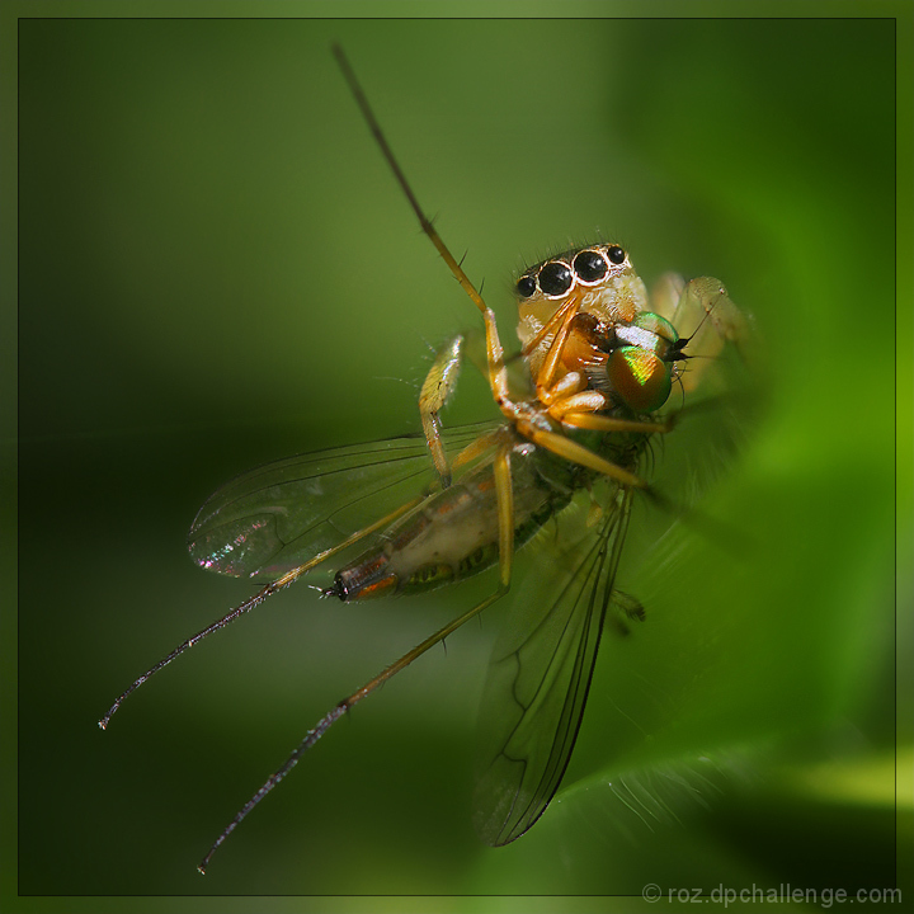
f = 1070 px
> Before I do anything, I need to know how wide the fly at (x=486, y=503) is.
Something like 0.005m.
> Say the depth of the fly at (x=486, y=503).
The fly at (x=486, y=503) sits about 0.014m away.
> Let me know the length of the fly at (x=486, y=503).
0.010m or so.
